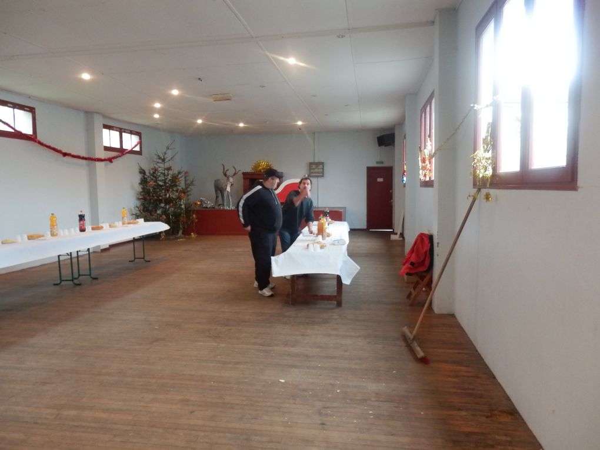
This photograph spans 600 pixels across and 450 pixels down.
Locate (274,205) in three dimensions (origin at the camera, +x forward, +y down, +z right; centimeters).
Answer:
(480, -24, -31)

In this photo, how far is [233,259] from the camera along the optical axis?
7.60 metres

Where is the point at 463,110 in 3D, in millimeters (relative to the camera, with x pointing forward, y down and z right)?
(3840, -1124, 1614)

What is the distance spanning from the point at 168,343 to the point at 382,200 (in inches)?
385

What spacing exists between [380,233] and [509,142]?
8.93m

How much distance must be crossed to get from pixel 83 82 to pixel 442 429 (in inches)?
264

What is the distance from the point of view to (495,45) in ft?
9.52

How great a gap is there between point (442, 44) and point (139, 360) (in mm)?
4210

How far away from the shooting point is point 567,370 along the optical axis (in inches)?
70.2

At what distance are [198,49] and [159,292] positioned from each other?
10.4 ft

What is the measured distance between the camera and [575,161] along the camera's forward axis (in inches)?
68.4

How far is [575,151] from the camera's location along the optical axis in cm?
174

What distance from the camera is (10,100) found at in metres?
6.80

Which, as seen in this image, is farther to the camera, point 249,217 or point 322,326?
point 249,217

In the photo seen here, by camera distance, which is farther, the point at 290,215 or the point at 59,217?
the point at 59,217

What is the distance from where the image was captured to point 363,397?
8.52 ft

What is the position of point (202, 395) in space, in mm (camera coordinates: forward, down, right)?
(2645, 1157, -665)

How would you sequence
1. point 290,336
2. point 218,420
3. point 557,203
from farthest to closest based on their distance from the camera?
point 290,336 > point 218,420 > point 557,203

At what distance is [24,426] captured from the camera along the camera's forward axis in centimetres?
233

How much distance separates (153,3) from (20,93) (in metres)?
4.84

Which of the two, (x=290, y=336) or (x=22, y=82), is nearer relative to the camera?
(x=290, y=336)

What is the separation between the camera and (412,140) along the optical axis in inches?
296

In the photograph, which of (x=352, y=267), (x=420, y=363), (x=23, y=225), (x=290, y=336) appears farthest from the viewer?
(x=23, y=225)
